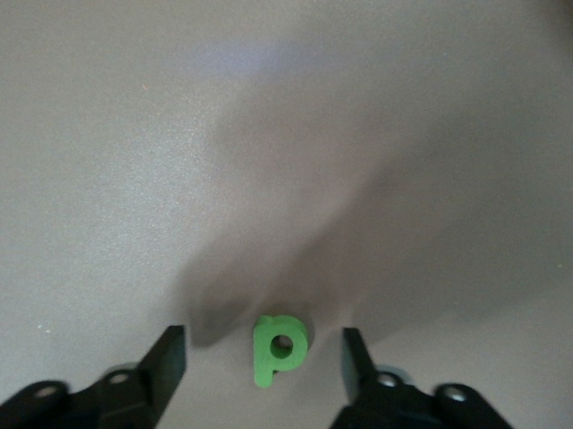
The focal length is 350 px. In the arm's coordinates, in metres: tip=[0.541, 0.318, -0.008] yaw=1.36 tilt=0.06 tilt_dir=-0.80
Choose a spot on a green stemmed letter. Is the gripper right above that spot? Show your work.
Green stemmed letter: pixel (279, 349)
Going straight down, the gripper lands at: (265, 341)
Gap right in the image ≈ 0.006 m
Gap up in the image ≈ -0.002 m
Image right, in the arm's axes = (cos(yaw), sin(yaw)) = (cos(1.36), sin(1.36)) = (0.209, 0.978)
Image up, in the arm's axes = (-sin(yaw), cos(yaw)) = (-0.978, 0.209)
Move = gap right × image right + gap up × image up = 0.006 × (0.209, 0.978) + (-0.002) × (-0.978, 0.209) = (0.003, 0.005) m
Goal = tip + move = (0.541, 0.318) + (0.003, 0.005) = (0.544, 0.323) m
Distance to move = √(0.003² + 0.005²) = 0.006 m
Lined up (within 0.02 m)? 0.006 < 0.02, so yes
